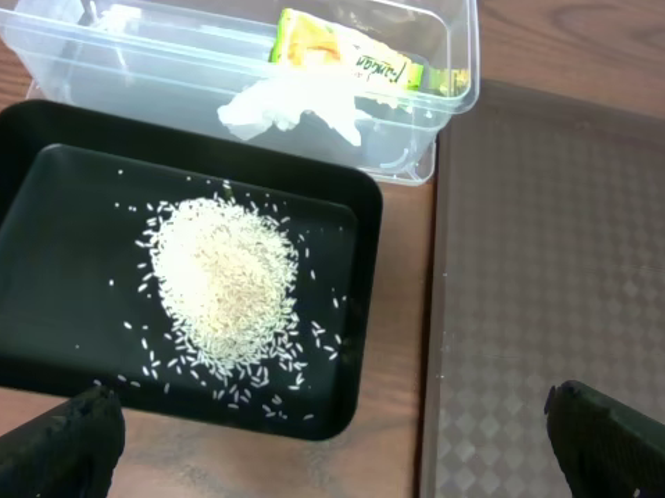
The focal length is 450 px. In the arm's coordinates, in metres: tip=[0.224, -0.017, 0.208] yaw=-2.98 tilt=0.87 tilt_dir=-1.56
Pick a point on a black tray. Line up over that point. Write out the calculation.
Black tray: at (6, 312)
Going straight down, the gripper lands at: (272, 428)
Gap right in the image ≈ -0.177 m
Gap up in the image ≈ 0.067 m
Image right, in the arm's axes = (cos(yaw), sin(yaw)) = (cos(-2.98), sin(-2.98)) = (-0.987, -0.161)
Image up, in the arm's axes = (-sin(yaw), cos(yaw)) = (0.161, -0.987)
Move = gap right × image right + gap up × image up = -0.177 × (-0.987, -0.161) + 0.067 × (0.161, -0.987) = (0.185, -0.038) m
Goal = tip + move = (0.224, -0.017) + (0.185, -0.038) = (0.409, -0.055) m
Length of the move = √(0.185² + (-0.038)²) = 0.189 m
Lined up to begin with (within 0.02 m)? 0.189 ≥ 0.02, so no
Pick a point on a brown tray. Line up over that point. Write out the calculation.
Brown tray: at (601, 273)
Going straight down, the gripper lands at: (272, 428)
Gap right in the image ≈ 0.266 m
Gap up in the image ≈ 0.123 m
Image right, in the arm's axes = (cos(yaw), sin(yaw)) = (cos(-2.98), sin(-2.98)) = (-0.987, -0.161)
Image up, in the arm's axes = (-sin(yaw), cos(yaw)) = (0.161, -0.987)
Move = gap right × image right + gap up × image up = 0.266 × (-0.987, -0.161) + 0.123 × (0.161, -0.987) = (-0.243, -0.164) m
Goal = tip + move = (0.224, -0.017) + (-0.243, -0.164) = (-0.019, -0.181) m
Length of the move = √((-0.243)² + (-0.164)²) = 0.293 m
Lined up to begin with (within 0.02 m)? 0.293 ≥ 0.02, so no
